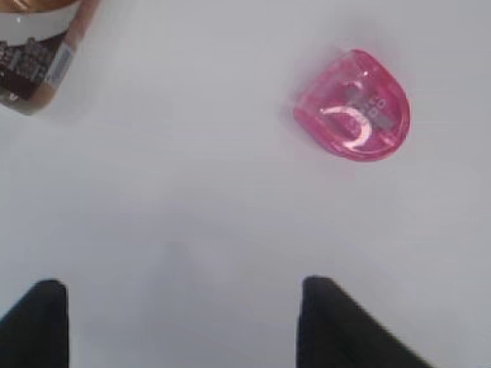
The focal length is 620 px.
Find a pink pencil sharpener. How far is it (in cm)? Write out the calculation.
Location: (352, 107)
Endpoints: (318, 73), (394, 150)
Apparent size = √((394 - 318)² + (150 - 73)²) = 108 px
Physical size ≈ 4.2 cm
Depth = focal length × physical size / apparent size = 620 × 4.2 / 108 = 24.1 cm
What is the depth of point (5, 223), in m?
0.248
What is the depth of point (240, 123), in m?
0.253
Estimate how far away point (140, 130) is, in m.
0.250
